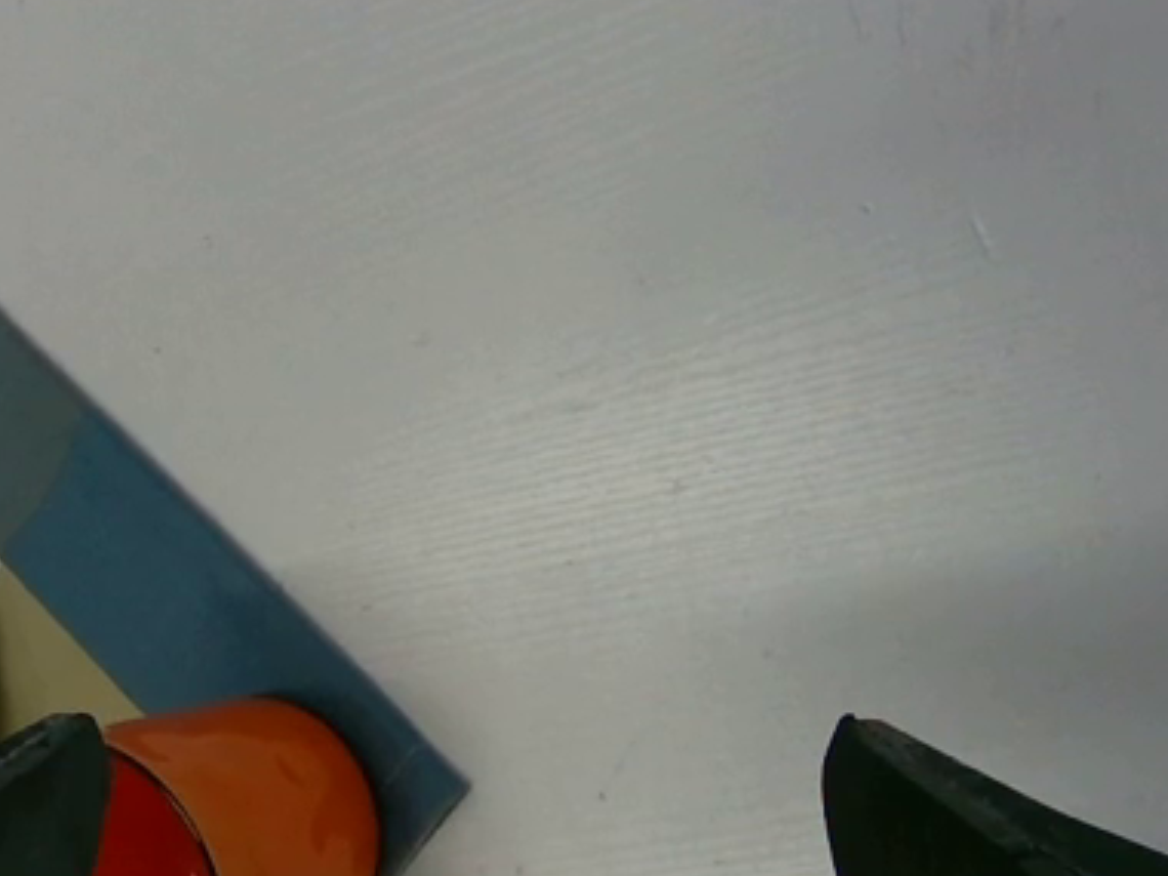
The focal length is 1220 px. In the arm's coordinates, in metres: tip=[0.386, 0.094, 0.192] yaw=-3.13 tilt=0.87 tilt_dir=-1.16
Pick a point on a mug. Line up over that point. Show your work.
Mug: at (238, 849)
Spot straight below the gripper: (769, 596)
Error right in the picture ≈ -0.117 m
Error up in the picture ≈ -0.062 m
Picture right, in the arm's axes = (cos(yaw), sin(yaw)) = (cos(-3.13), sin(-3.13)) = (-1.000, -0.012)
Picture up, in the arm's axes = (-sin(yaw), cos(yaw)) = (0.012, -1.000)
Move = error right * picture right + error up * picture up = -0.117 * (-1.000, -0.012) + (-0.062) * (0.012, -1.000) = (0.116, 0.063) m
Target = tip + move = (0.386, 0.094) + (0.116, 0.063) = (0.502, 0.157) m
Length of the move = sqrt(0.116^2 + 0.063^2) = 0.132 m
Lined up to begin with (within 0.02 m)? 0.132 >= 0.02, so no
